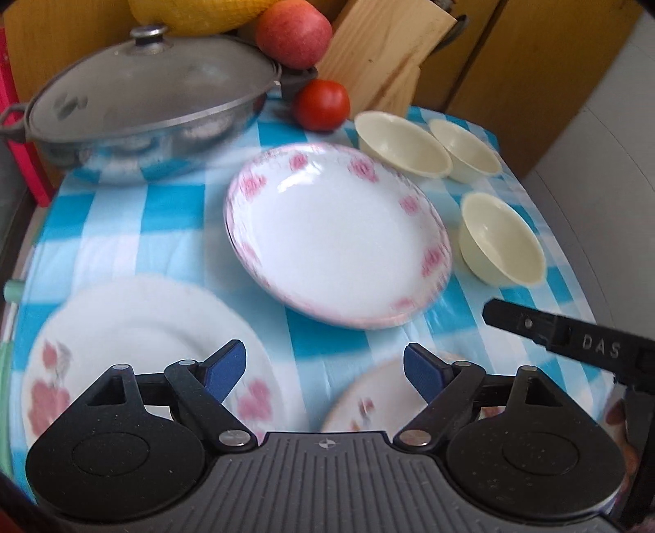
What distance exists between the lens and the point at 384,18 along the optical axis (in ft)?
0.83

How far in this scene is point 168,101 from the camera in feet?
0.57

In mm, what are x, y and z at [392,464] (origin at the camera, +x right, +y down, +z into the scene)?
(13, 38, 52)

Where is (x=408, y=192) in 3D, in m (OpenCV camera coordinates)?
(0.078, -0.079, 0.274)

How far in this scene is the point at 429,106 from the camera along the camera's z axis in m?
0.47

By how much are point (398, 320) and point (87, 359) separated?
205mm

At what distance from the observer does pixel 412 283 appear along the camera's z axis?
9.14 inches

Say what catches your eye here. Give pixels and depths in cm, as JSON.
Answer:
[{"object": "blue-checked tablecloth", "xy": [172, 205], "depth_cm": 23.4}, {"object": "flowered plate", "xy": [336, 238], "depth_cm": 25.1}]

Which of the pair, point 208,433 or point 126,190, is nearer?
point 208,433

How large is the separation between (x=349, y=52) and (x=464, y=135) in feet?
0.67

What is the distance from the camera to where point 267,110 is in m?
0.34

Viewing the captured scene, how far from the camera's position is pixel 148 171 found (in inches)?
8.08

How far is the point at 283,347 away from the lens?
0.654ft

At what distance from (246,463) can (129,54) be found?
0.32 m

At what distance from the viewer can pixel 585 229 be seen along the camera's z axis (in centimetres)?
52.1

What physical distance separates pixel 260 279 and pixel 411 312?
9.9 cm

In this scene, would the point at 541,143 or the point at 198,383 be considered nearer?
the point at 198,383

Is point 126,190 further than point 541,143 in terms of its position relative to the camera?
No
